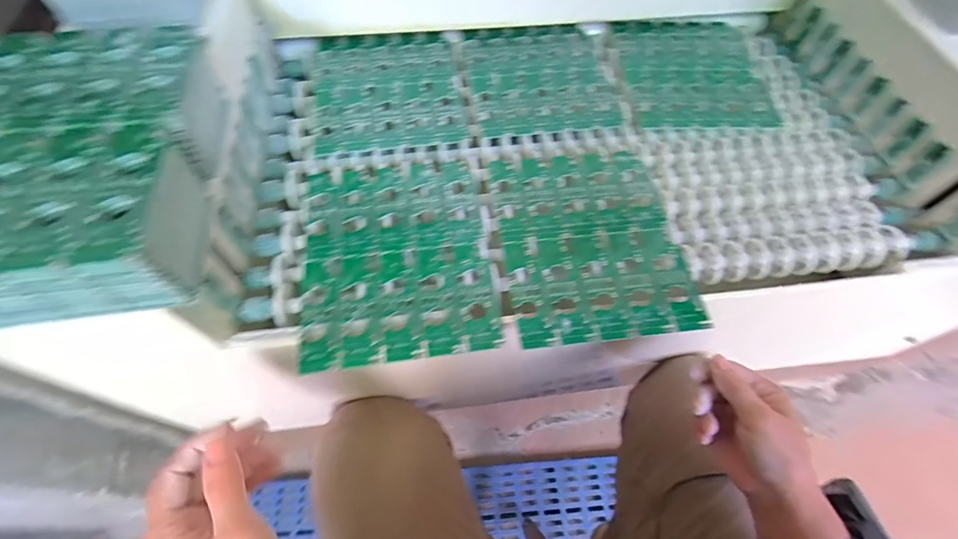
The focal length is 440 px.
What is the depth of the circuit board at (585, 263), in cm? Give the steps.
Endpoints: (505, 277), (682, 257)
Actual size ≈ 17.3 cm
Size in pixels = √((682 - 505)² + (277 - 257)²) = 178 px
Depth = focal length × actual size / size in pixels = 440 × 17.3 / 178 = 42.8 cm
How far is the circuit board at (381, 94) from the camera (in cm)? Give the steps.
Endpoints: (313, 102), (464, 103)
Actual size ≈ 18.2 cm
Size in pixels = √((464 - 313)² + (103 - 102)²) = 151 px
Depth = focal length × actual size / size in pixels = 440 × 18.2 / 151 = 53.0 cm
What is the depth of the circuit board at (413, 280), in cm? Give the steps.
Endpoints: (403, 164), (403, 360)
Actual size ≈ 18.1 cm
Size in pixels = 360 - 164 = 196 px
Depth = focal length × actual size / size in pixels = 440 × 18.1 / 196 = 40.6 cm
